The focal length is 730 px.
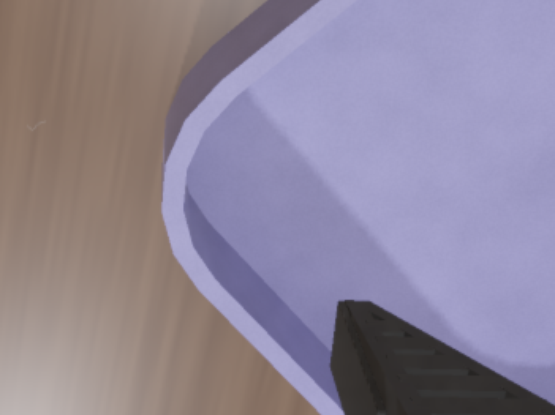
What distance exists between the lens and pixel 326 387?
0.23 metres

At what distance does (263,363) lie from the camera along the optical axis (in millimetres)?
258

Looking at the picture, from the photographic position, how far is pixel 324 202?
231 millimetres

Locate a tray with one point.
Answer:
(506, 106)

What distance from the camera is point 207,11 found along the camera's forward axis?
7.95 inches

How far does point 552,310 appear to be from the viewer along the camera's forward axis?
0.850 feet

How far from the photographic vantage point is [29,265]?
0.754 feet

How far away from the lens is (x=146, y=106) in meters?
0.21

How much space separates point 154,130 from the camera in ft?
0.71
